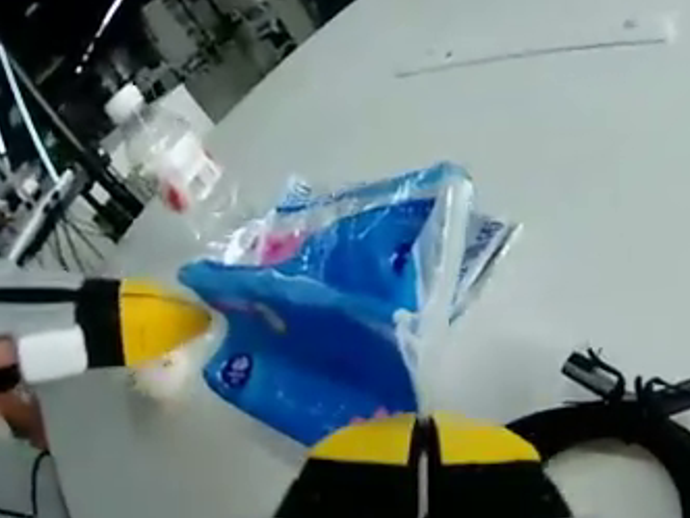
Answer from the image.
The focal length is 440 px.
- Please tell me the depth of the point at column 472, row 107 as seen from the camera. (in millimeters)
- 335 millimeters
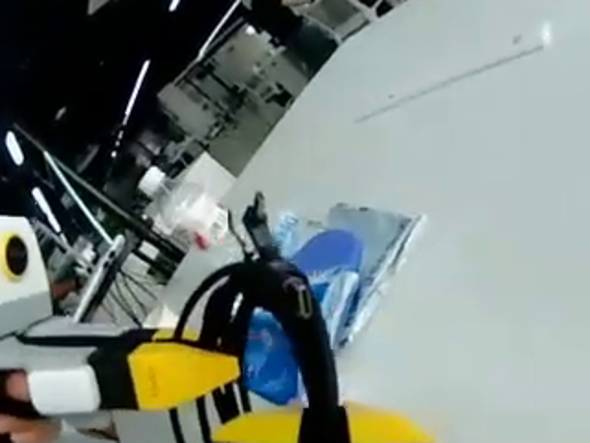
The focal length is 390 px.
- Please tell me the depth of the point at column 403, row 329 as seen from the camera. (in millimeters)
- 230 millimeters
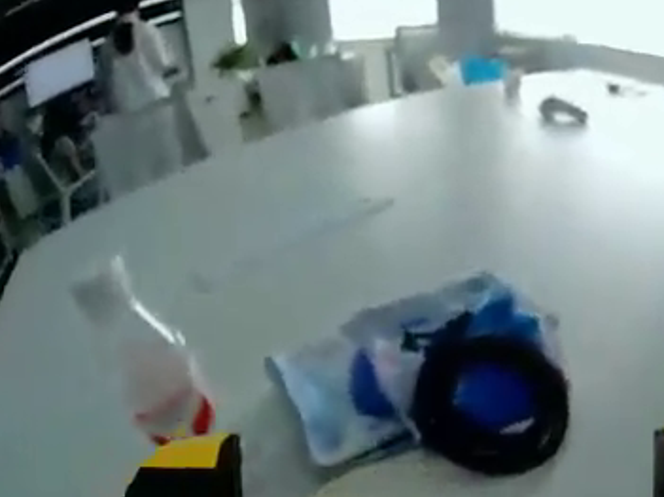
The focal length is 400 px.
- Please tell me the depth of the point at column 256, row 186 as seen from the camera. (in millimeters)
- 737 millimeters
